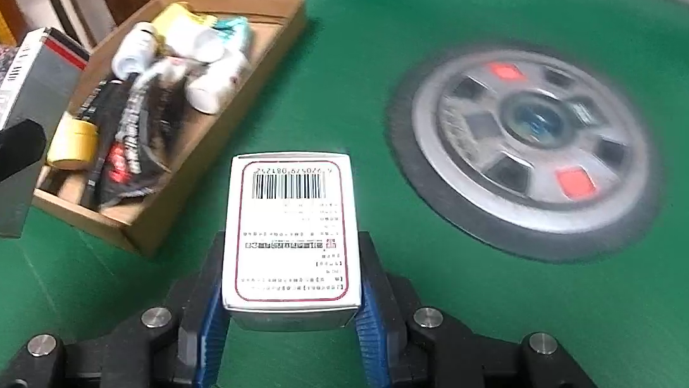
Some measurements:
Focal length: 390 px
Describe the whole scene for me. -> A gripper holds a small white box with a barcode and a red outline above a green surface. To the left, an open cardboard box holds assorted bottles and packets, and part of another box shows at the edge. On the right is a round grey and black object with red patches.
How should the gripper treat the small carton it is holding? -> Grip it gently by its sides so the thin carton doesn't get crushed.
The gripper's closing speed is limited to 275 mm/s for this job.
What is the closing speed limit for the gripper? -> The closing speed limit is 275 mm/s.
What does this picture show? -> It shows a robot gripper holding a small printed carton over a green surface, with a container of mixed items and a round device nearby.
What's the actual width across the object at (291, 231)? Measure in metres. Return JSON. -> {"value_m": 0.034}
